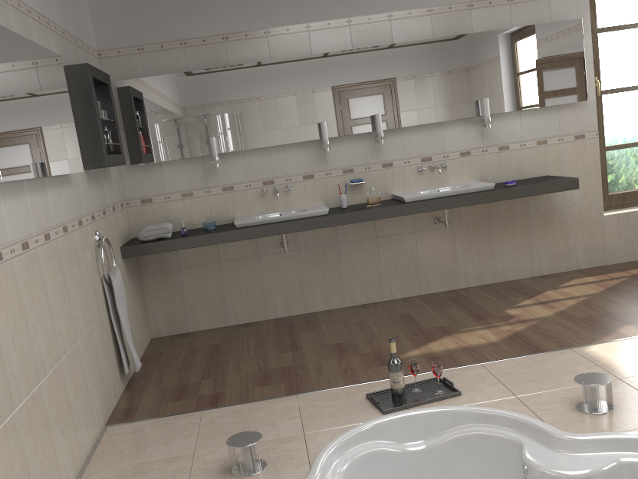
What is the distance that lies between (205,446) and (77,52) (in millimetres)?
2601

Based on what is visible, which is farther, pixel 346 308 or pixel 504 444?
pixel 346 308

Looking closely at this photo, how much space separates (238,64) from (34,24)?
5.60 ft

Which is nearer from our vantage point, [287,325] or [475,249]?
[287,325]

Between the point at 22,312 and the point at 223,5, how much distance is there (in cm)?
304

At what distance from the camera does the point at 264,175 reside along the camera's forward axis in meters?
5.08

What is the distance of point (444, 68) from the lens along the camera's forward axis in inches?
198

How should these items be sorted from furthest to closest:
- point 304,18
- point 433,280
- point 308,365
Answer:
point 433,280, point 304,18, point 308,365

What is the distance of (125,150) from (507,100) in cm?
284

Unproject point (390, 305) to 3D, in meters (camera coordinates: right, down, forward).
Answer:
(0.54, 0.50, 5.12)

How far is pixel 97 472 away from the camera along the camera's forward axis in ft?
9.71

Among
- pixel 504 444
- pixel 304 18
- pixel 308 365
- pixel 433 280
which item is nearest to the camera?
pixel 504 444

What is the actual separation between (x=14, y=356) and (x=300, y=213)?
8.38ft

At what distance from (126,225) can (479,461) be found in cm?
305

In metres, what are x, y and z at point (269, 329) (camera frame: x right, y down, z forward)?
(-0.36, 0.66, 4.93)

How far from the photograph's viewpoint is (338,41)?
5.01 meters

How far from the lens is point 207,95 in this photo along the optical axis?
192 inches

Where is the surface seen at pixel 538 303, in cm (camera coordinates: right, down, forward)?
(149, 44, 462)

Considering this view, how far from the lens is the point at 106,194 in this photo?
4.40 meters

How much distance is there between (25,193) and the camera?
288cm

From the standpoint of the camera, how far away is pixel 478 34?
16.5 feet

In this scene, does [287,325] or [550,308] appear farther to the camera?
[287,325]

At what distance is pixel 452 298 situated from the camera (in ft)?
16.6
